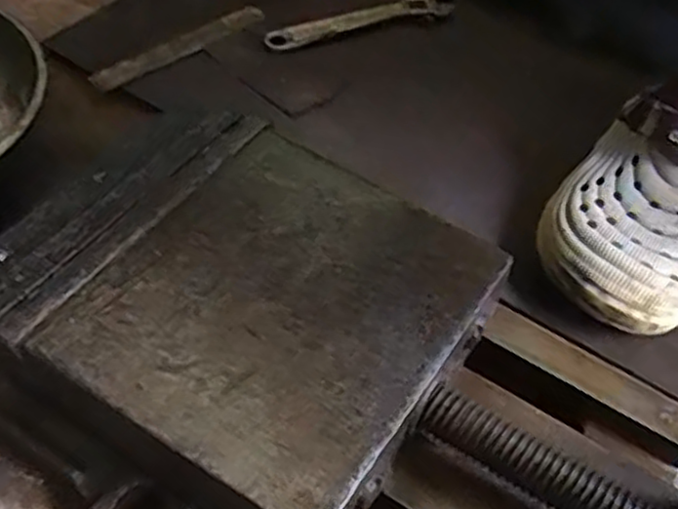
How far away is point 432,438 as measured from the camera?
1.141ft

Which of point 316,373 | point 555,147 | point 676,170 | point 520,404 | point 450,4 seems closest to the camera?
point 316,373

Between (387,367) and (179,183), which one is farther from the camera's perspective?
(179,183)

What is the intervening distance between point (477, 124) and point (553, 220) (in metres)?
0.16

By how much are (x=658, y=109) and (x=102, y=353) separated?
14.89 inches

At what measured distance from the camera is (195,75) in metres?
0.62

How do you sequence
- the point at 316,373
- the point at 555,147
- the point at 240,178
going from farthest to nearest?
the point at 555,147 → the point at 240,178 → the point at 316,373

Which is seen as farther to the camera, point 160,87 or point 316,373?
point 160,87

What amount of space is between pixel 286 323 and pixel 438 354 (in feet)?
0.23

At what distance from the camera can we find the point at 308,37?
2.124 ft

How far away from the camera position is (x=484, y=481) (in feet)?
1.11

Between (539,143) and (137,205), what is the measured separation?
36.6 cm

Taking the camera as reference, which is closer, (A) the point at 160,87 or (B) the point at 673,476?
(B) the point at 673,476

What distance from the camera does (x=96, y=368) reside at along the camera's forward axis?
1.036 feet

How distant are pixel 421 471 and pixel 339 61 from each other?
15.87 inches

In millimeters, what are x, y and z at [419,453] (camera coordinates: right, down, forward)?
(39, 96, 341)

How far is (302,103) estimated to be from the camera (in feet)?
1.94

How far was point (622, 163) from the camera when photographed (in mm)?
497

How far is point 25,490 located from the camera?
39.9 centimetres

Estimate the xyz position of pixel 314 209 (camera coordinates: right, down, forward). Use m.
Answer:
(-0.012, -0.023, 0.381)

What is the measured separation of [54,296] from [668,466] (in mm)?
316

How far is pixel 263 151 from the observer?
404mm

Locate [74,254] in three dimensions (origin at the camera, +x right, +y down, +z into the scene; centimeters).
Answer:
(-12.5, 0.0, 35.4)
